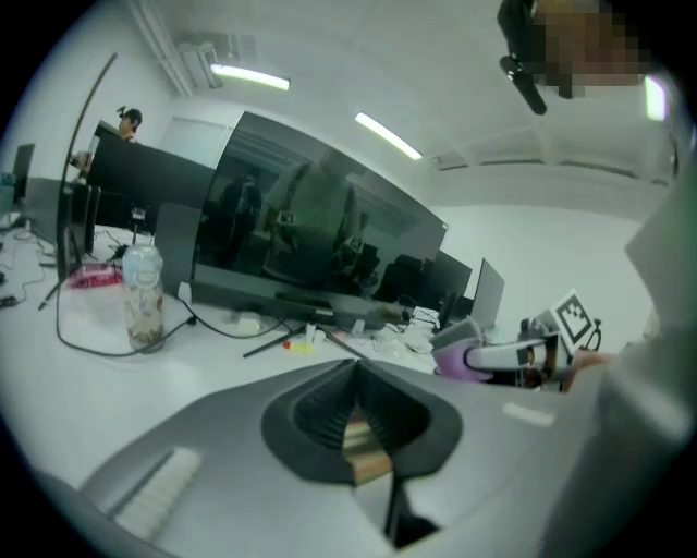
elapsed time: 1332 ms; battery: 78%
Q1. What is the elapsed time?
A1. The elapsed time is 1332 ms.

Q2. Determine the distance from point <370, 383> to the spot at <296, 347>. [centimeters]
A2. ~34.1 cm.

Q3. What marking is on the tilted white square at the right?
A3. It has a black-and-white square marker pattern.

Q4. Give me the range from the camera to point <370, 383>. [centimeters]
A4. ~9.1 cm.

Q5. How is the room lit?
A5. Brightly, by ceiling strip lights

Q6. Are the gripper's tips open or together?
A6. They look close together

